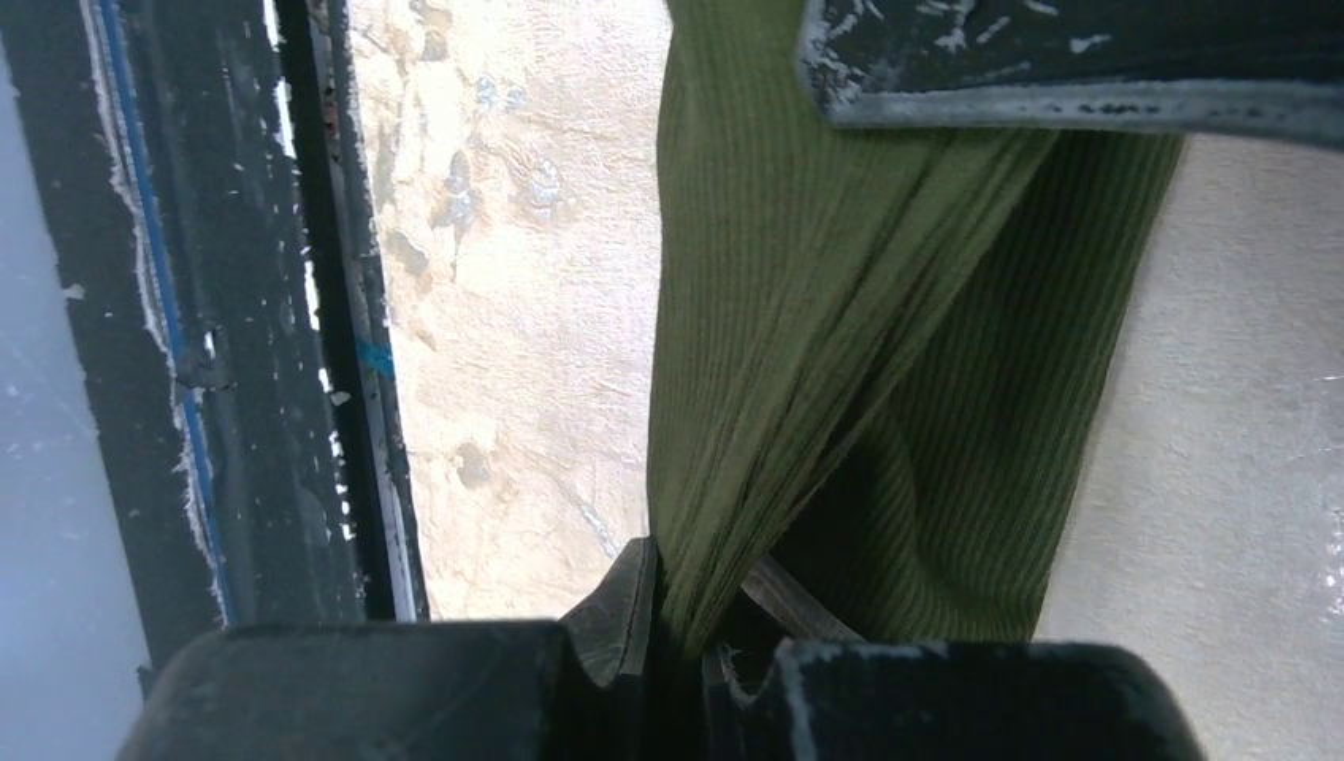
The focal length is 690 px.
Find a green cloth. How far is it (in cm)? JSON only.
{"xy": [897, 265], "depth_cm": 9.6}
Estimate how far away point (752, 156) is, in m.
0.106
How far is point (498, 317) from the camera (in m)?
0.169
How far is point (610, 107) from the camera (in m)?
0.144
